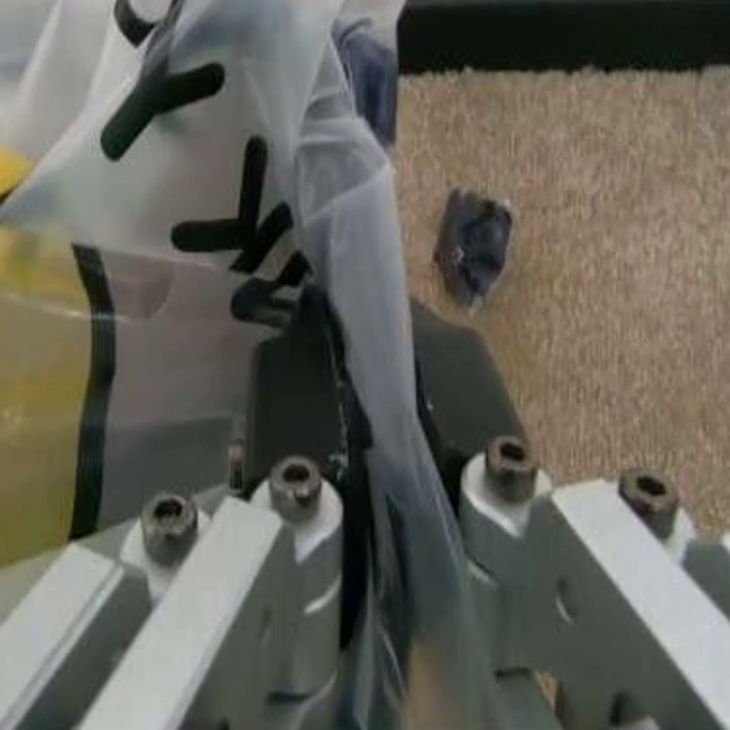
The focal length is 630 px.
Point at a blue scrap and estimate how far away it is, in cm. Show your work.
Location: (469, 246)
Endpoints: (436, 240), (505, 258)
Apparent size = √((505 − 436)² + (258 − 240)²) = 71 px
Physical size ≈ 4.3 cm
Distance from the camera = focal length × physical size ÷ apparent size = 630 × 4.3 ÷ 71 = 38.2 cm
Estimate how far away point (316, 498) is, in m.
0.09
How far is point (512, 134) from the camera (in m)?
0.41
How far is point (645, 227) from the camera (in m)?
0.37
